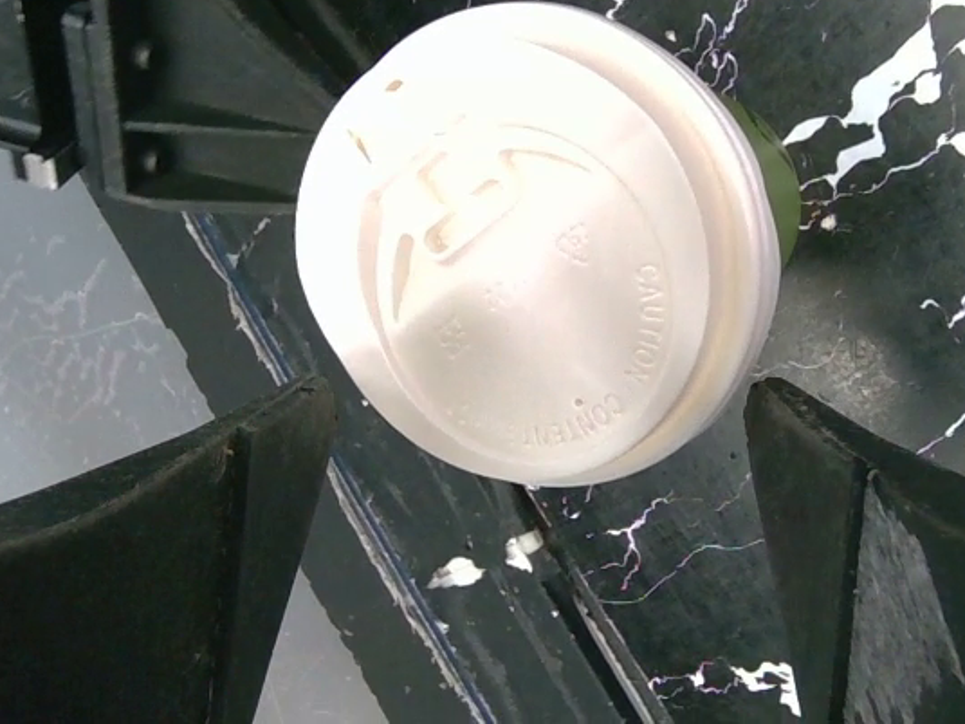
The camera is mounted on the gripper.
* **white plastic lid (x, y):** (531, 291)
